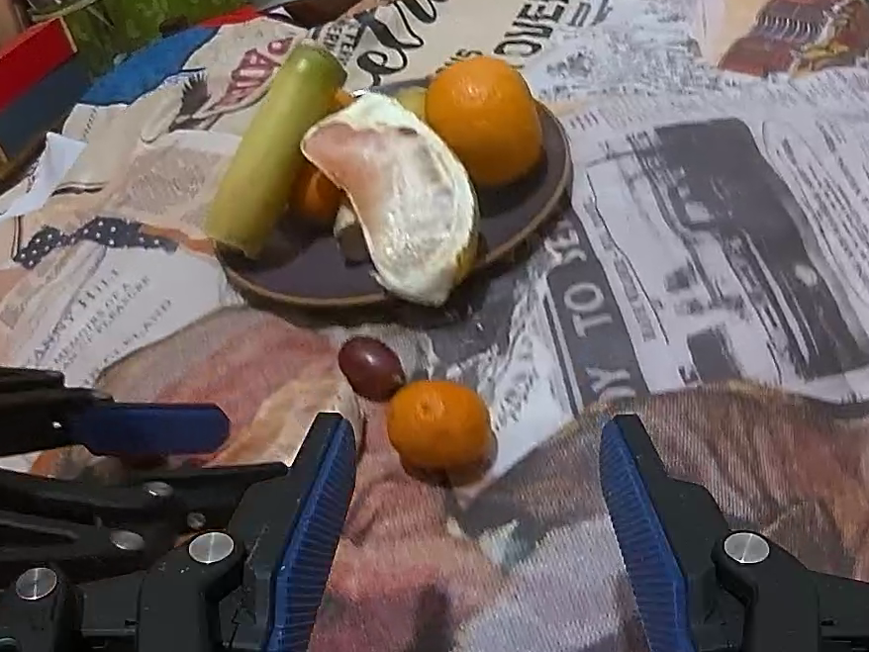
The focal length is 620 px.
How wide is the big orange located at (x=482, y=107), for grasping purposes?
=> 6.4 cm
Estimate the true distance between the newspaper-print bedspread located at (x=796, y=263) and the dark plate located at (x=301, y=267).
=> 23.2 cm
How far does the dark plate lie from the point of view of this shot?
=> 29.1 cm
